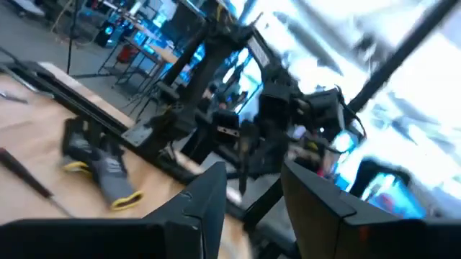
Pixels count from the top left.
Input: Teleop check — nudging the hand 300 mm forward, would it still be short of the slim screwdriver?
Output: No
Input: With respect to the gripper, is the slim screwdriver located on the left or on the right? Answer in a sentence.
Output: For the slim screwdriver, it's left.
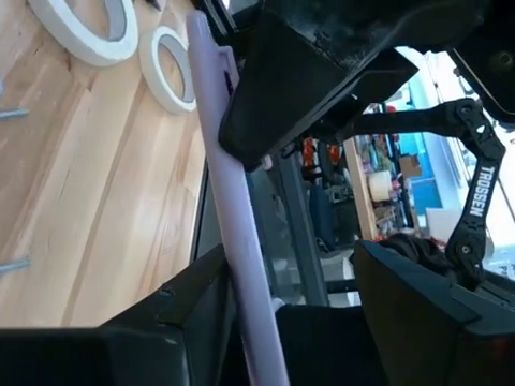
Input: Teleop check — nudging the hand 150 mm forward, would it still be short of the tape roll at (x=163, y=36)?
Output: Yes
Input: With respect to the gripper, is the tape roll at (x=163, y=36) located on the left or on the right? Answer in a sentence.
Output: For the tape roll at (x=163, y=36), it's left.
